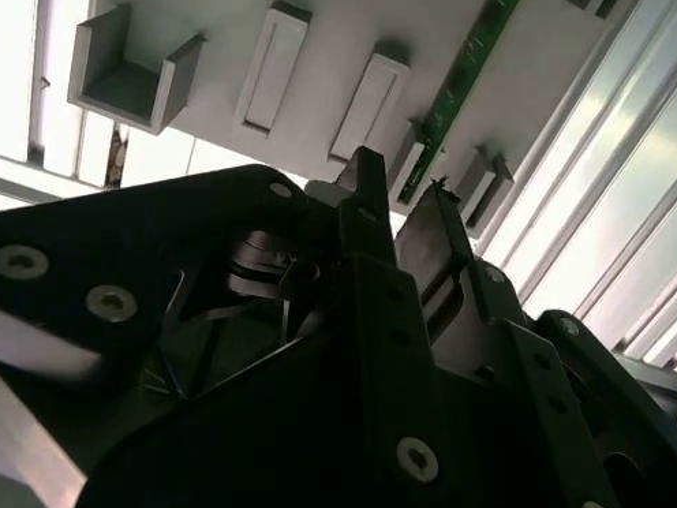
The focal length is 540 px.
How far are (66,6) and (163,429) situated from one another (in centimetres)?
23.9

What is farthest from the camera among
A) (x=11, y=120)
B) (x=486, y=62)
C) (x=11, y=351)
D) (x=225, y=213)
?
(x=11, y=120)

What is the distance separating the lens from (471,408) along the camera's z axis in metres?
0.085

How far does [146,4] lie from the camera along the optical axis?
0.228 m

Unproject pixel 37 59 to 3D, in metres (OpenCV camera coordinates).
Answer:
(-0.141, -0.091, 0.252)

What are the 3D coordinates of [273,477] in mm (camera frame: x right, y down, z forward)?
(-7, 26, 64)

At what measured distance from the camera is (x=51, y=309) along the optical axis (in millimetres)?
67

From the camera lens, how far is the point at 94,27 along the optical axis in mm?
203

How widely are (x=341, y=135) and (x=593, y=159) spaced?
128 millimetres

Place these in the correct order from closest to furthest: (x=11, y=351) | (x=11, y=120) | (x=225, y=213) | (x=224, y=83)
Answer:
(x=11, y=351), (x=225, y=213), (x=224, y=83), (x=11, y=120)

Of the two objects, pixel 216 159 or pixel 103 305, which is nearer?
pixel 103 305

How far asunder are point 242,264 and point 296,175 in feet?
0.555

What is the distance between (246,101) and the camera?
0.784 ft

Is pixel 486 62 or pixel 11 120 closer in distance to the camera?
pixel 486 62

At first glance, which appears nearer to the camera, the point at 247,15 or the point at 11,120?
the point at 247,15

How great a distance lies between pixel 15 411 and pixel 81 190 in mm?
251

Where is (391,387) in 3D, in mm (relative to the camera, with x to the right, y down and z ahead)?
(7, 17, 71)

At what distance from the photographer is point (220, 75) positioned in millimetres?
243

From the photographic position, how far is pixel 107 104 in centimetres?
21.7

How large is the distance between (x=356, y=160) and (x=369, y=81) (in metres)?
0.106

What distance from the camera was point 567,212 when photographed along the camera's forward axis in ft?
0.929

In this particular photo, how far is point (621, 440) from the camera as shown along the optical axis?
0.315 feet
